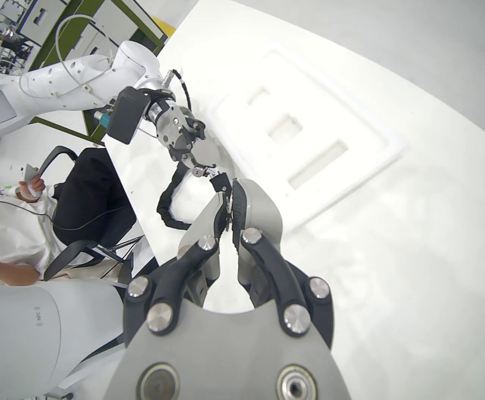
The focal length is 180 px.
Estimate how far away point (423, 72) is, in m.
0.73
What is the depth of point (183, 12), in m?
1.47
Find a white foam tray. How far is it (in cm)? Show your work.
Location: (295, 133)
Edges: (241, 171), (348, 92)
Size in pixels = sqrt((348 - 241)**2 + (171 - 92)**2) = 133 px
Real size ~ 21.8 cm
Depth = focal length * real size / size in pixels = 180 * 21.8 / 133 = 29.5 cm
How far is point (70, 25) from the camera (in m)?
0.60
